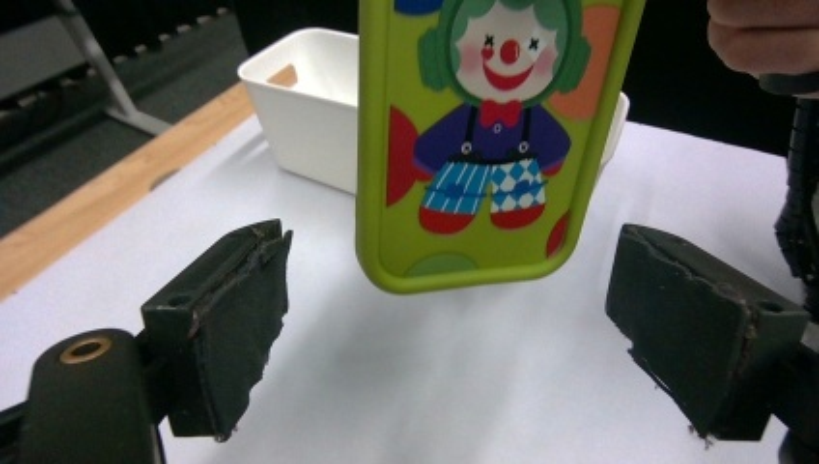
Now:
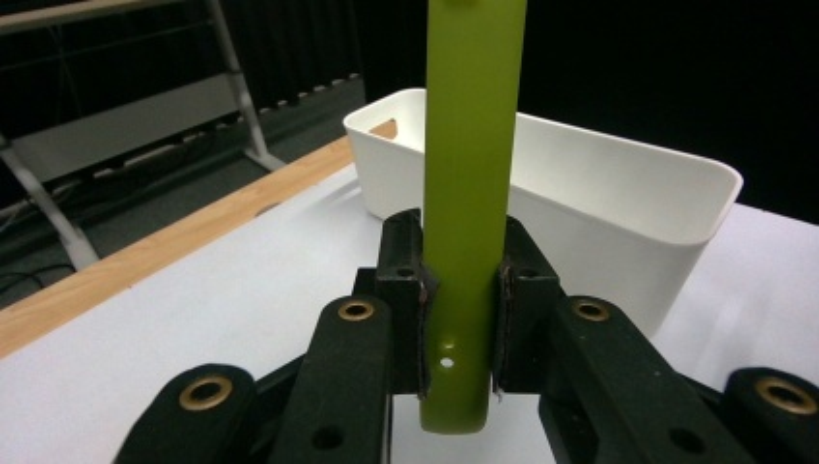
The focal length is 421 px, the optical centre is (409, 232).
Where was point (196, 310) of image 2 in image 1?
[109, 303]
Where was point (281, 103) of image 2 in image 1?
[139, 49]
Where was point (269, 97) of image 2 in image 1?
[122, 43]
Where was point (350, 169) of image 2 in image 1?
[251, 123]
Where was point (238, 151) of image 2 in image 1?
[98, 112]
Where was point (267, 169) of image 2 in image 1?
[141, 129]
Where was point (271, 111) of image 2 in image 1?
[128, 59]
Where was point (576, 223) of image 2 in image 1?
hidden
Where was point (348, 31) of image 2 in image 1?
out of view
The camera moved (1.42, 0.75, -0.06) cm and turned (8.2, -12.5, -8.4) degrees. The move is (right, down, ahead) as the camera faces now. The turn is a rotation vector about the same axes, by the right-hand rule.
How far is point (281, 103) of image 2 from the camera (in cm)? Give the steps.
Match in image 1: (139, 49)
Lens distortion: small
With the camera's turn undone = (139, 49) rotated by (-8.2, 12.5, 8.4) degrees = (284, 105)
Shift in x = 284 − 281 = 3 px, too small to triangulate
Estimated depth ≈ 243.6 cm
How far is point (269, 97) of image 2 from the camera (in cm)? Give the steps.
Match in image 1: (122, 43)
Lens distortion: small
With the camera's turn undone = (122, 43) rotated by (-8.2, 12.5, 8.4) degrees = (272, 99)
Shift in x = 272 − 269 = 3 px, too small to triangulate
Estimated depth ≈ 236.3 cm
